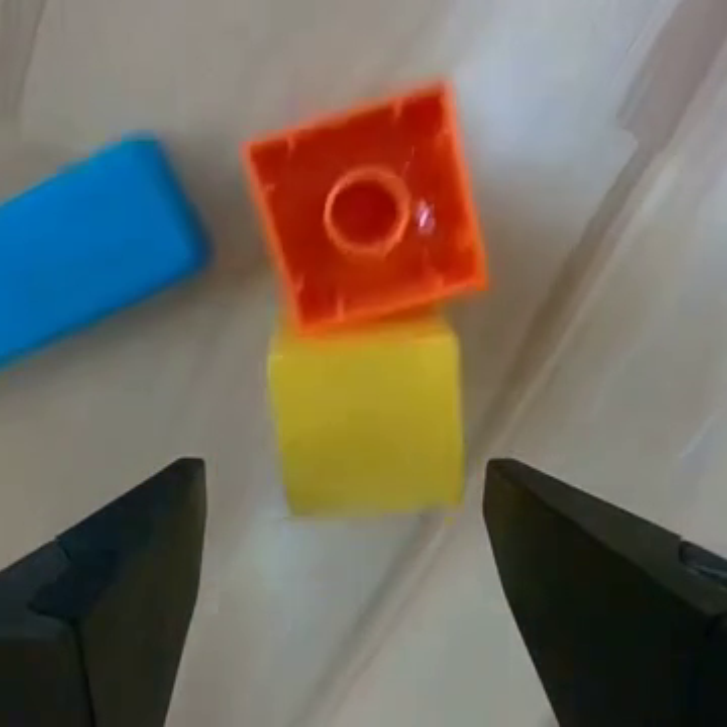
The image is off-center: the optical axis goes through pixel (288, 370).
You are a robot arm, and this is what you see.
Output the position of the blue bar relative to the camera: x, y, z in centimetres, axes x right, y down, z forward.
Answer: -5.0, -1.7, 11.4
